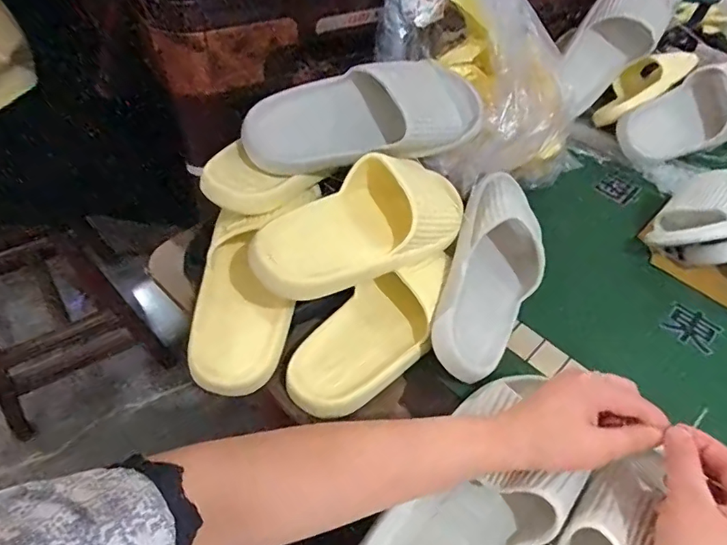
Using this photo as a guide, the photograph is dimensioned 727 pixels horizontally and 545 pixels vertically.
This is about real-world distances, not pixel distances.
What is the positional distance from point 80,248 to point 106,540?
0.993 meters

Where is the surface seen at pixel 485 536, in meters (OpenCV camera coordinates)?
(0.097, 0.209, 0.396)

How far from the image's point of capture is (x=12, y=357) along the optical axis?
940 millimetres

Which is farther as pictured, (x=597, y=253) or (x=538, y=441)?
(x=597, y=253)

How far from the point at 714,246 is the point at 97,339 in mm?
1021

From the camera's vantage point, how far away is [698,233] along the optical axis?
0.603 meters

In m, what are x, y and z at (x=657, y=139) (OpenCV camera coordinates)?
(0.467, -0.211, 0.789)

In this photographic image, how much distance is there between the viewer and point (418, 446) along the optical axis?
0.366 m

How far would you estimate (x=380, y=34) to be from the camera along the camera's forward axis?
63.7 cm

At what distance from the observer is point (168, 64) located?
0.593m

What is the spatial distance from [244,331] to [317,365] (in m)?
0.078

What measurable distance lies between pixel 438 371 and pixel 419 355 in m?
0.025

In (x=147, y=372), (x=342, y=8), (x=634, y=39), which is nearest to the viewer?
(x=342, y=8)

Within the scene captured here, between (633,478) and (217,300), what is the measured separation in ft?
1.322

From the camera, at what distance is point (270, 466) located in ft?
1.143

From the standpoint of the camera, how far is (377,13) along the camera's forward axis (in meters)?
0.629

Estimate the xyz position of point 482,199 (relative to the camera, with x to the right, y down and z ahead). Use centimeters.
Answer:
(13.5, -8.2, 56.8)

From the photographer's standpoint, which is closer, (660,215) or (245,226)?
(245,226)

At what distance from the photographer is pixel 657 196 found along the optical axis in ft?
2.446

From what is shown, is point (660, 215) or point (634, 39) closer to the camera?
point (660, 215)

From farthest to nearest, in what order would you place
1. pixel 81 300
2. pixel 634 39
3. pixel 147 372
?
1. pixel 81 300
2. pixel 147 372
3. pixel 634 39

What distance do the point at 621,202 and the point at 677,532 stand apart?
528 mm

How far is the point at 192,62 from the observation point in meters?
0.575
